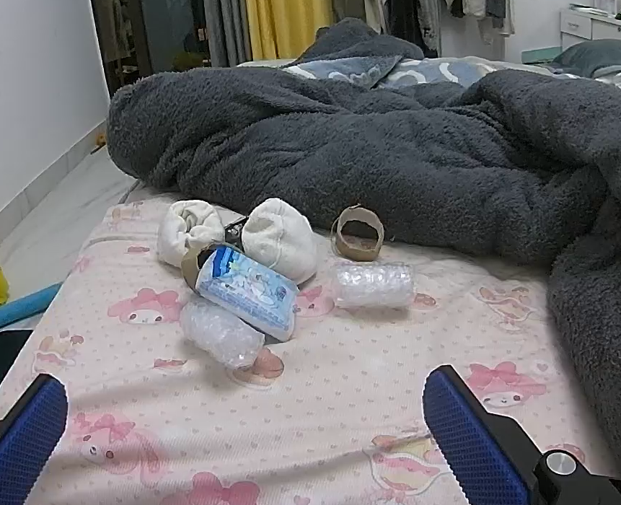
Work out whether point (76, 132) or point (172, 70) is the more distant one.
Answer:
point (172, 70)
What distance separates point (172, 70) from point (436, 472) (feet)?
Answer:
roughly 8.8 ft
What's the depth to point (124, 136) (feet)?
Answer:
roughly 1.6 ft
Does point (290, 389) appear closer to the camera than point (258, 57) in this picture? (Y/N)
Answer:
Y
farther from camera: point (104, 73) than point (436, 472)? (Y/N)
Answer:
Y
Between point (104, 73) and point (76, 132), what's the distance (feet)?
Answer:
roughly 1.7 ft
